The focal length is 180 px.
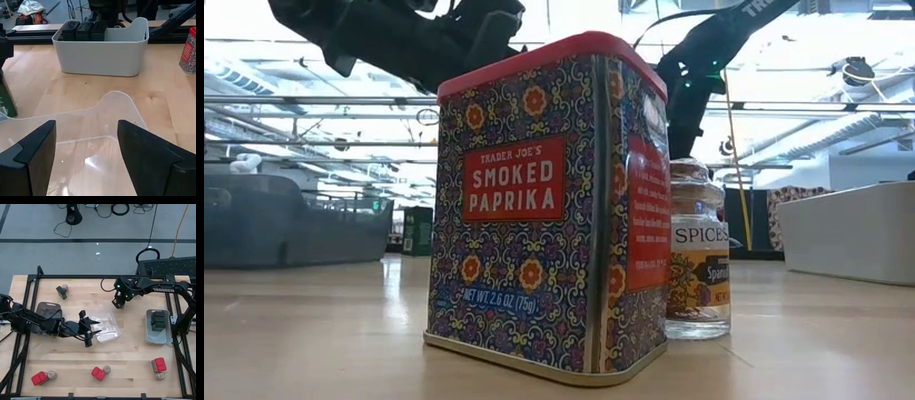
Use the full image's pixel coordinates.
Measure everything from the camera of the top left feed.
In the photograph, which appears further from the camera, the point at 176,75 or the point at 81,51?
the point at 176,75

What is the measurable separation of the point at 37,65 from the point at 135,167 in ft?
1.353

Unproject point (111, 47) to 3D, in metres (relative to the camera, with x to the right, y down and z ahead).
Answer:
(0.024, -0.096, 0.342)

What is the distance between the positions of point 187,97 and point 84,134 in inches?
7.88

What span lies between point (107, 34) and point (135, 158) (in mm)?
387

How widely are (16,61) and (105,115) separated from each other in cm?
31.0

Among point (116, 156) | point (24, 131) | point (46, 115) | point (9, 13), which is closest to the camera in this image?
point (116, 156)

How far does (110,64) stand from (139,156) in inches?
12.03

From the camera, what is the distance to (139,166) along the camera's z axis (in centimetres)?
8.3

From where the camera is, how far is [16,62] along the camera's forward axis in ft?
1.511

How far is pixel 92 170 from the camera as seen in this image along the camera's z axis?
23.4cm

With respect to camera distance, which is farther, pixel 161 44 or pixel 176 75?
pixel 161 44

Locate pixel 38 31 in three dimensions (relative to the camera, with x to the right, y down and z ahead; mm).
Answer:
(-201, -224, 573)

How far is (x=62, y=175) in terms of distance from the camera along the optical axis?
227 mm

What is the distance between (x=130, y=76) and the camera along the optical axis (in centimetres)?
39.0

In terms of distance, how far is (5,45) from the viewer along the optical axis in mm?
182

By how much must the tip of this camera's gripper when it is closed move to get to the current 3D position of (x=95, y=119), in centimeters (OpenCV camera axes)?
(0.3, 1.7, 19.1)

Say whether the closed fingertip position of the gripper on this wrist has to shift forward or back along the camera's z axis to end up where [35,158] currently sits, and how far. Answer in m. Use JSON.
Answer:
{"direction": "back", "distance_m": 0.046}

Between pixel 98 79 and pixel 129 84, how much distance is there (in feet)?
0.216

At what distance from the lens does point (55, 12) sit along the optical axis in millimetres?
3372

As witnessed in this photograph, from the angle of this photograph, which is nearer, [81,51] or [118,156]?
[118,156]

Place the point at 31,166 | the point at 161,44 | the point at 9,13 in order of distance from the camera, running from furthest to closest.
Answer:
the point at 9,13, the point at 161,44, the point at 31,166

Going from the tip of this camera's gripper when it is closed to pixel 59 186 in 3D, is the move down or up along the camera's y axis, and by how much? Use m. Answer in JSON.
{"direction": "down", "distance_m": 0.092}

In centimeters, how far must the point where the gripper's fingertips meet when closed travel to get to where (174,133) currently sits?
21.1

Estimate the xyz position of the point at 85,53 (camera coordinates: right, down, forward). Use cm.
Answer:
(-2.6, -9.0, 36.1)

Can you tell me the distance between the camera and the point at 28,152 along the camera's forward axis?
0.209ft

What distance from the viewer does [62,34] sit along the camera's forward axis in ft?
1.296
